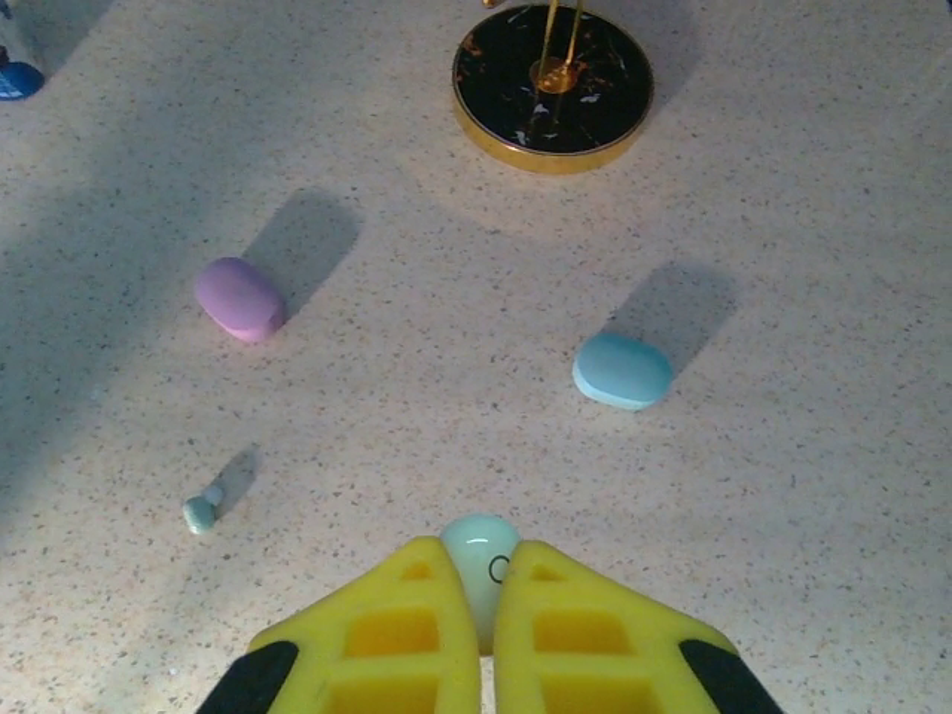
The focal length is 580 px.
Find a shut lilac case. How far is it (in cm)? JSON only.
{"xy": [241, 298], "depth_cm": 36.2}
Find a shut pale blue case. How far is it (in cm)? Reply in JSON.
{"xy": [622, 371], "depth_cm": 35.4}
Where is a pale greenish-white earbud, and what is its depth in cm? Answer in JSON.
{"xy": [484, 558], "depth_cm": 8.6}
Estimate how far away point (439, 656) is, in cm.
6.1
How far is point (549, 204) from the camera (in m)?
0.42
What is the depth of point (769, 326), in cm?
39.7
